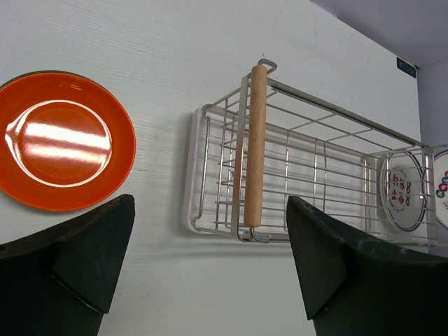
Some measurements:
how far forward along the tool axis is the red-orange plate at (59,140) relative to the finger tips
Close to 14.1 cm.
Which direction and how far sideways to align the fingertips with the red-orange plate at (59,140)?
Just about 17.7 cm to the left.
